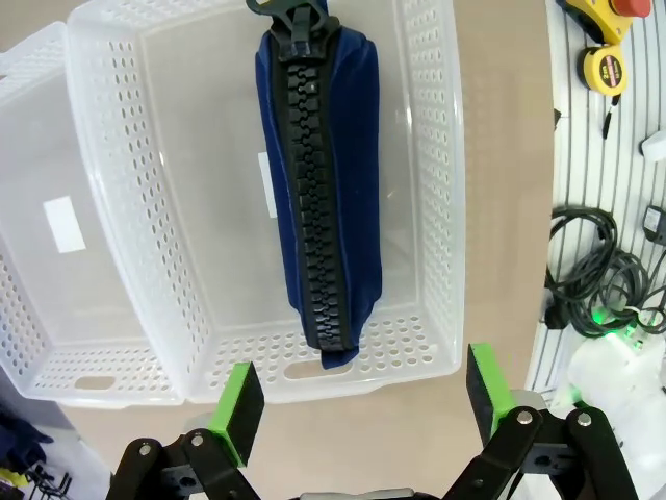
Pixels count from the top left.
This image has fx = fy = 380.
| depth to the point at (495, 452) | 7.6 cm. |
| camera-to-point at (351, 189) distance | 23.7 cm. |
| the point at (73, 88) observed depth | 16.5 cm. |
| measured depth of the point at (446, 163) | 20.7 cm. |
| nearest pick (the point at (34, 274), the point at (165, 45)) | The point at (165, 45). |
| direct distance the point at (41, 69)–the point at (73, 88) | 8.9 cm. |
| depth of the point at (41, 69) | 19.6 cm. |
